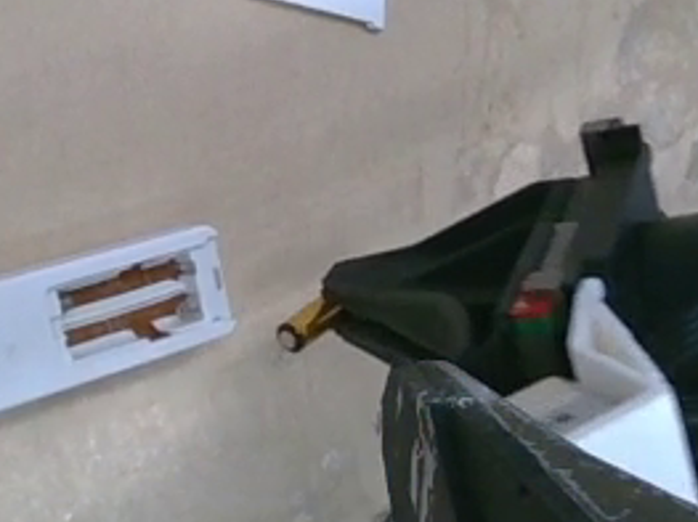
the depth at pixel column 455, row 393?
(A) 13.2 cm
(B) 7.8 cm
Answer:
(A) 13.2 cm
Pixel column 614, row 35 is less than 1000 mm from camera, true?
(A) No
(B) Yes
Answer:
(B) Yes
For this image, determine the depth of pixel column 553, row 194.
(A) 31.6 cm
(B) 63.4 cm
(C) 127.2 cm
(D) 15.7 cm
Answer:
(A) 31.6 cm
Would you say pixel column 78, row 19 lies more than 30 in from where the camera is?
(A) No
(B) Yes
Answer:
(A) No
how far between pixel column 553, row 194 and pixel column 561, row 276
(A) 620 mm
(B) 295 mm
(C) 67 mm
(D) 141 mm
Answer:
(C) 67 mm
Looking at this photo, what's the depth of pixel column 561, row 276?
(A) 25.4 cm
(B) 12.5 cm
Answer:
(A) 25.4 cm
